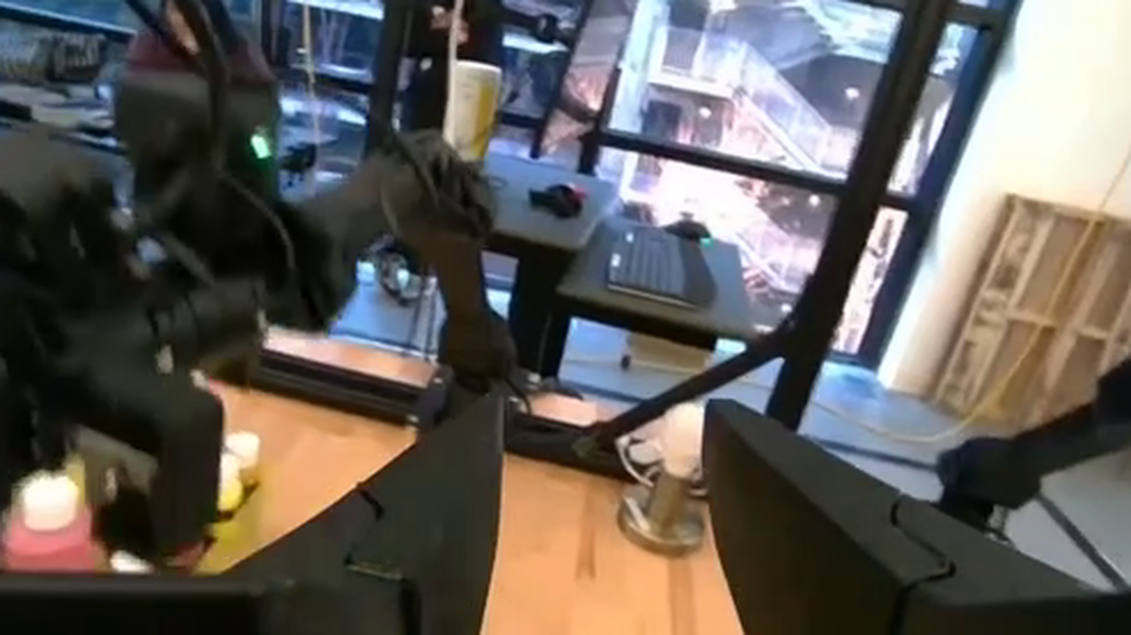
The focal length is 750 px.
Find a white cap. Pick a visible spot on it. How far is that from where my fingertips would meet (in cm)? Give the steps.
Where the fingertips would meet: pixel (601, 430), depth ≈ 11.0 cm
White cap: pixel (675, 438), depth ≈ 77.3 cm
Forward = object depth − fingertip depth = 77.3 − 11.0 = 66.3 cm
Right of the fingertips ≈ 13.9 cm
Down from the fingertips ≈ 12.5 cm
Total distance = √(forward² + right² + down²) = √(66.3² + 13.9² + 12.5²) = 68.9 cm
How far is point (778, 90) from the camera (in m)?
3.509
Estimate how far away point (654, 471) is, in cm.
88.3
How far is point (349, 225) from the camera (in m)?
0.456
